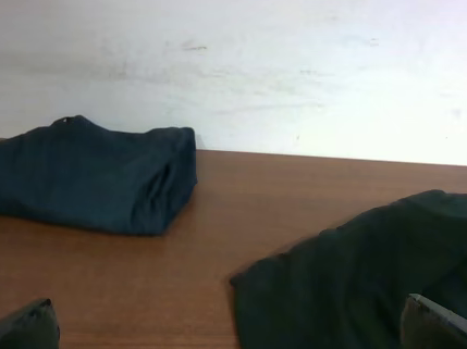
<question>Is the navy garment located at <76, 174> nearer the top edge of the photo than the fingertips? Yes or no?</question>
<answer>Yes.</answer>
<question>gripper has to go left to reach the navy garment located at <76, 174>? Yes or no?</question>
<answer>Yes.</answer>
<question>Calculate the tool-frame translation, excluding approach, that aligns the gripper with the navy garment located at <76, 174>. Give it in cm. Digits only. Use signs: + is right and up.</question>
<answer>[-18.7, -9.6]</answer>
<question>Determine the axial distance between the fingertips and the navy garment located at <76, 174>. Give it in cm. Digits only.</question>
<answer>31.7</answer>
